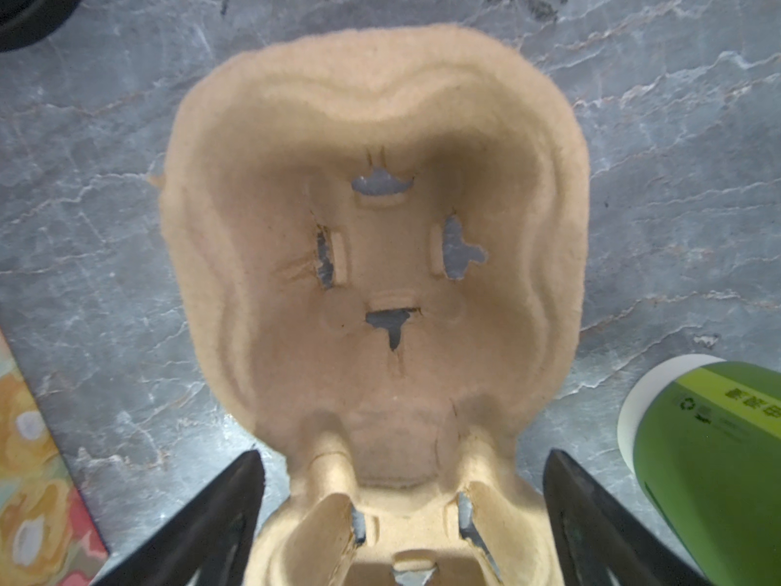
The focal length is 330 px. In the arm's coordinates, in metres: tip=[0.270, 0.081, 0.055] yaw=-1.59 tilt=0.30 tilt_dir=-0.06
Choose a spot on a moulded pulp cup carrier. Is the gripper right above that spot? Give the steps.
Moulded pulp cup carrier: at (375, 254)
Where the gripper would land: (398, 391)
Gap right in the image ≈ -0.009 m
Gap up in the image ≈ 0.055 m
Image right, in the arm's axes = (cos(yaw), sin(yaw)) = (cos(-1.59), sin(-1.59)) = (-0.019, -1.000)
Image up, in the arm's axes = (-sin(yaw), cos(yaw)) = (1.000, -0.019)
Move = gap right × image right + gap up × image up = -0.009 × (-0.019, -1.000) + 0.055 × (1.000, -0.019) = (0.055, 0.008) m
Goal = tip + move = (0.270, 0.081) + (0.055, 0.008) = (0.325, 0.089) m
Distance to move = √(0.055² + 0.008²) = 0.056 m
Lined up (within 0.02 m)? 0.056 ≥ 0.02, so no
